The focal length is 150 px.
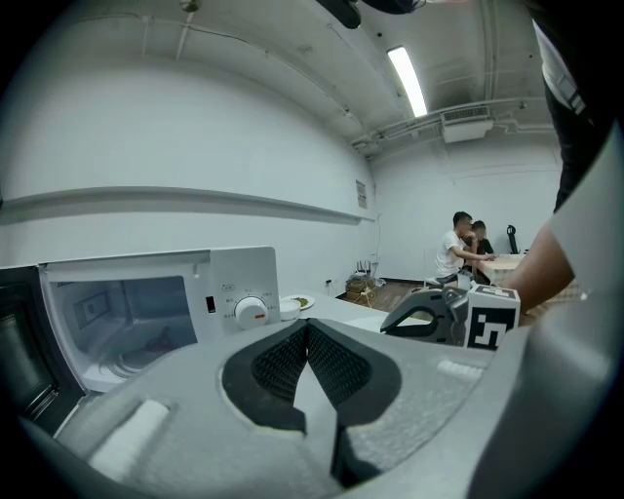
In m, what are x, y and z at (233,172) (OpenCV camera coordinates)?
(-0.679, -0.674, 1.138)

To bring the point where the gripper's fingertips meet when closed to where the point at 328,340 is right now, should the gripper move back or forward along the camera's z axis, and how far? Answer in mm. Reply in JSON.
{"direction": "back", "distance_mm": 33}

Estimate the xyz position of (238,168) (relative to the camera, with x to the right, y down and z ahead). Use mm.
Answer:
(-651, -725, 1167)

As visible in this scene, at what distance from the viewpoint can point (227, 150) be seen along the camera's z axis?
3.563ft

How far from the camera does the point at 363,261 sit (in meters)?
3.023

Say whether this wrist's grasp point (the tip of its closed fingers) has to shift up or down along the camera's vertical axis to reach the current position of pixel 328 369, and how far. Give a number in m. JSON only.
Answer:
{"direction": "down", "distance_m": 0.020}

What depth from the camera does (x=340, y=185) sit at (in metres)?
2.315

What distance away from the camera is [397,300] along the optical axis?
219.2 cm

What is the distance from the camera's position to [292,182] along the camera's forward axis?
1.615 m

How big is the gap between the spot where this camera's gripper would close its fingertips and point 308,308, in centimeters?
48.0

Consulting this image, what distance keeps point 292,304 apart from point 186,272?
15.40 inches

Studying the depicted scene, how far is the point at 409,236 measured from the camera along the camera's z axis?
9.374 ft

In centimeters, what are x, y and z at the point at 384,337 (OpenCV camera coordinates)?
(4.1, 5.0, 6.9)

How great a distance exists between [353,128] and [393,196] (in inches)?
67.21

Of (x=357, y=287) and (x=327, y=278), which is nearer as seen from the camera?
(x=327, y=278)

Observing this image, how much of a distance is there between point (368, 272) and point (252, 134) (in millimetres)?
2826

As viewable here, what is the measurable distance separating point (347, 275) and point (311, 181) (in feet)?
5.661

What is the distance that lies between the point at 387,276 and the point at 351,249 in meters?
1.352

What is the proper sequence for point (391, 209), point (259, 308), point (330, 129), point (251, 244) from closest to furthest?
point (259, 308)
point (251, 244)
point (330, 129)
point (391, 209)

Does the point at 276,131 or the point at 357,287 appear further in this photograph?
the point at 357,287

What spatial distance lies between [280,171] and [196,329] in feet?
5.404

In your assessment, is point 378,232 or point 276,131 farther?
point 378,232

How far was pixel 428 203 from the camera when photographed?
252.2 cm

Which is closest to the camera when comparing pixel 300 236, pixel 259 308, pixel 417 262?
pixel 259 308

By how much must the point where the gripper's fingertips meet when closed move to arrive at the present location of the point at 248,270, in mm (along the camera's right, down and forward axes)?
(-83, -26, 60)

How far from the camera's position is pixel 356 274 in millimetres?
2700

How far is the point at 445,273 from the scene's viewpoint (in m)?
1.383
